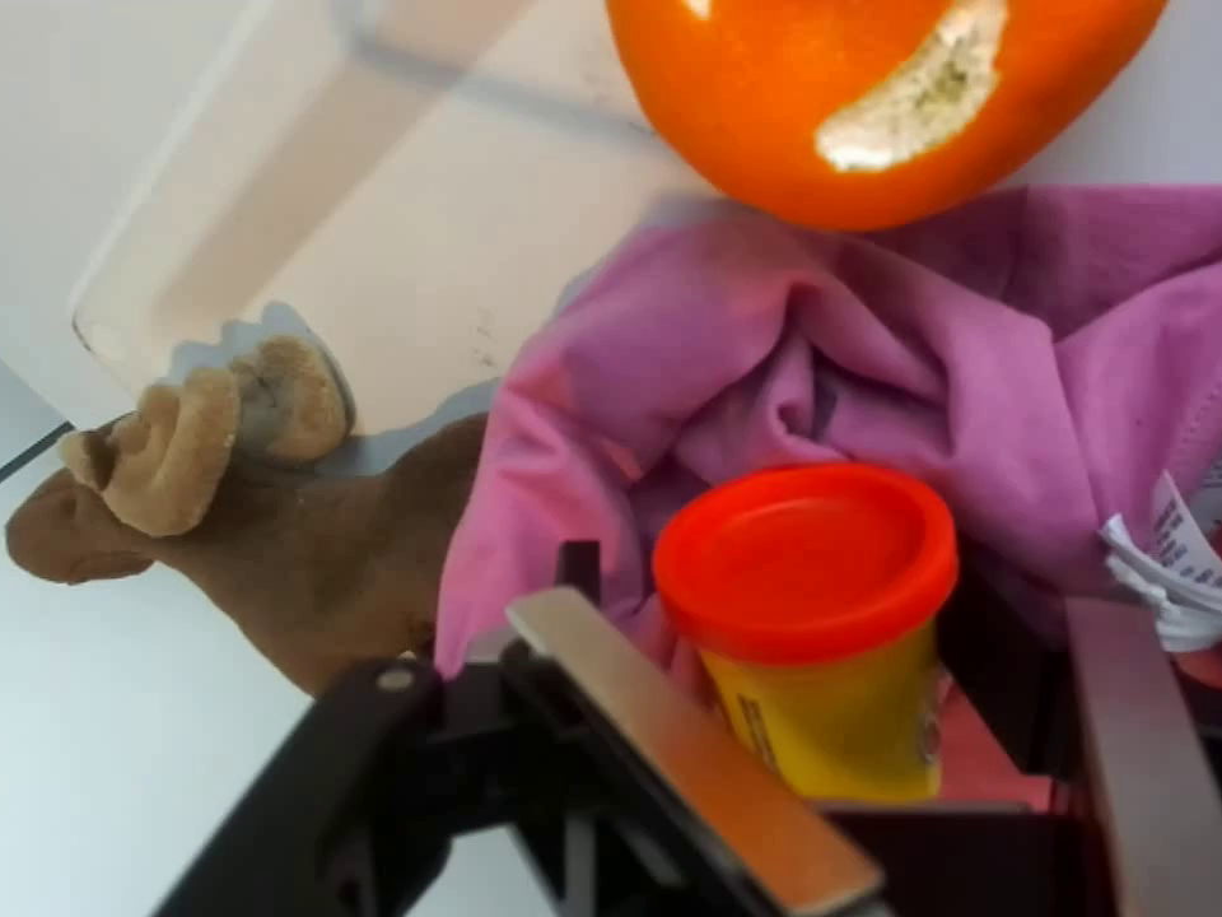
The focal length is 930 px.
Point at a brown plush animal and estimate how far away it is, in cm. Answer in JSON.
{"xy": [332, 562], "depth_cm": 24.0}
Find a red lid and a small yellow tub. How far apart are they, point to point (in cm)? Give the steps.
Red lid: pixel (803, 562), depth ≈ 14.4 cm
Small yellow tub: pixel (829, 726), depth ≈ 13.9 cm
Gap across the image ≈ 2.4 cm
Depth gap = 14.4 − 13.9 = 0.5 cm
Distance = √(gap across the image² + depth gap²) = √(2.4² + 0.5²) = 2.5 cm
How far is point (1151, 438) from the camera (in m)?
0.16
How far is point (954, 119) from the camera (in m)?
0.12
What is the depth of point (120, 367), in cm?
30.1
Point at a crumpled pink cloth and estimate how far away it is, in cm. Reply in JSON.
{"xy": [931, 333], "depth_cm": 16.3}
